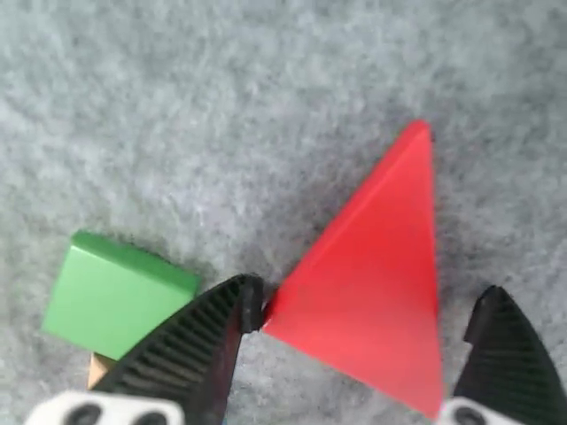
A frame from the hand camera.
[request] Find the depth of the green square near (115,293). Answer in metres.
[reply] 0.111 metres.
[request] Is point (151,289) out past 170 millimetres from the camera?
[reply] No.
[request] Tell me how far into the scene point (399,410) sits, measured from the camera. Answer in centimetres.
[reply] 13.7 centimetres.
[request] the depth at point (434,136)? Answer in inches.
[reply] 3.8 inches.
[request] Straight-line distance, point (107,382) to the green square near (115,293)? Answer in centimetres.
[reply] 3.7 centimetres.
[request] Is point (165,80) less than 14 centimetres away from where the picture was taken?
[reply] Yes.
